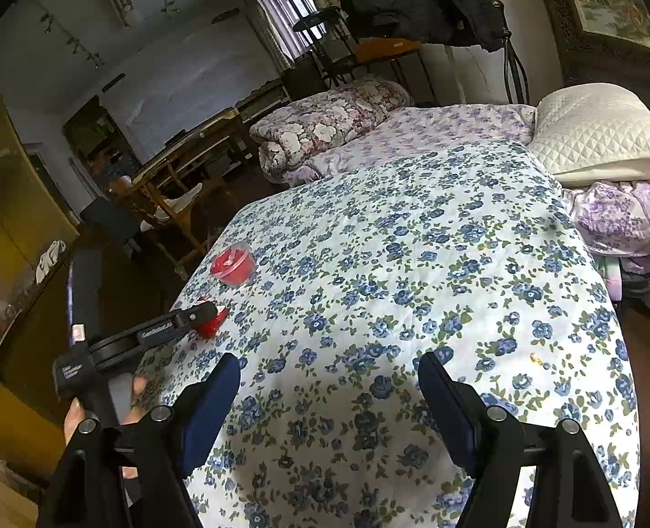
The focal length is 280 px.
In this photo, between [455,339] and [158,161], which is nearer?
[455,339]

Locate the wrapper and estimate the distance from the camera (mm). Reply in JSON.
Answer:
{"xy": [212, 324], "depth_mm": 267}

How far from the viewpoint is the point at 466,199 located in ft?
0.846

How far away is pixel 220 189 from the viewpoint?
4.829 ft

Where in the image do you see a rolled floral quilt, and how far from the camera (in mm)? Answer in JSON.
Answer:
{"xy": [329, 122], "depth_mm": 1189}

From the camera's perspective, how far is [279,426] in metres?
0.167

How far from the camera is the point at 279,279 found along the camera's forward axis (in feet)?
0.963

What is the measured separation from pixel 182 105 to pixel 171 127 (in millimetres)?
279

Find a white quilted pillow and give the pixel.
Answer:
(604, 131)

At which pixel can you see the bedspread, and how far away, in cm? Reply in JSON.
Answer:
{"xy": [421, 269], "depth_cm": 21.8}

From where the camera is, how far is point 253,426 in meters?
0.175

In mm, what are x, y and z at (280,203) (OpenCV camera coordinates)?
(-71, -98, 445)

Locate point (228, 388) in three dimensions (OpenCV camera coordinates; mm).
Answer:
(-38, 47, 97)

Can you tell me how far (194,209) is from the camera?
1427mm

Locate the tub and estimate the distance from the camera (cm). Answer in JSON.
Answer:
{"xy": [233, 264], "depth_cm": 30.4}

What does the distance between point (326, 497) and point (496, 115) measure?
3.849 feet

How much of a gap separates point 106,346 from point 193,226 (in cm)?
136.3

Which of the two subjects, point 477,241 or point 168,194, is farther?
point 168,194

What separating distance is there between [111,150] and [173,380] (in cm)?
363.1

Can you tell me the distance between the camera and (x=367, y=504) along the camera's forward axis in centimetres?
10.8

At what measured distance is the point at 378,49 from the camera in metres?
1.244

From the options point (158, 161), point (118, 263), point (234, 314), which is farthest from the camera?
point (158, 161)
